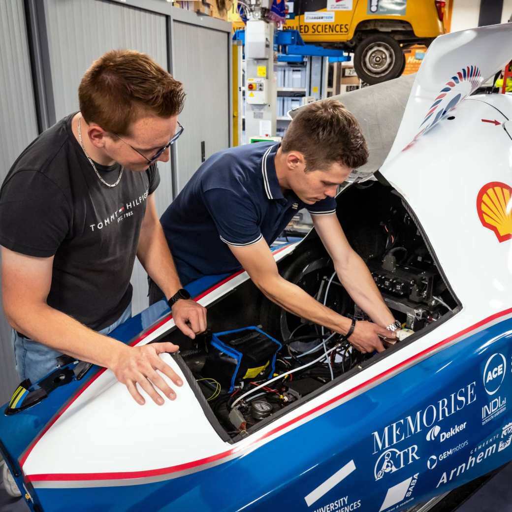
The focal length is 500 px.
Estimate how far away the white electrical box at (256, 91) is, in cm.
555.9
